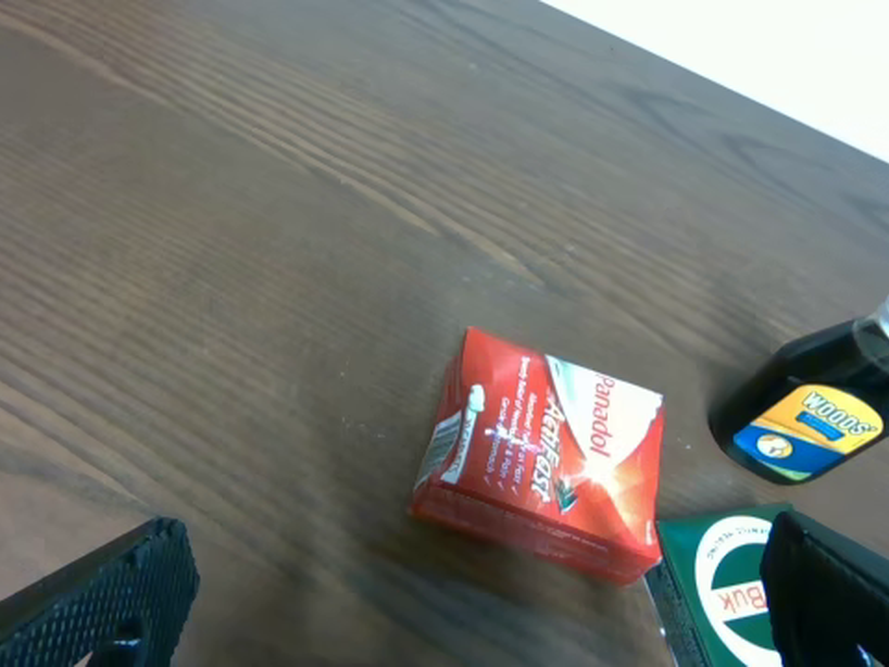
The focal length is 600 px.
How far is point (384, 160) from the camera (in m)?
0.34
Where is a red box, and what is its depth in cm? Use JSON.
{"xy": [539, 469], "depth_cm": 20.8}
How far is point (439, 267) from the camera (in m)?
0.30
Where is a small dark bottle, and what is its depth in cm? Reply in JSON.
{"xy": [823, 401], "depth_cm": 23.4}
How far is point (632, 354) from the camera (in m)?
0.30
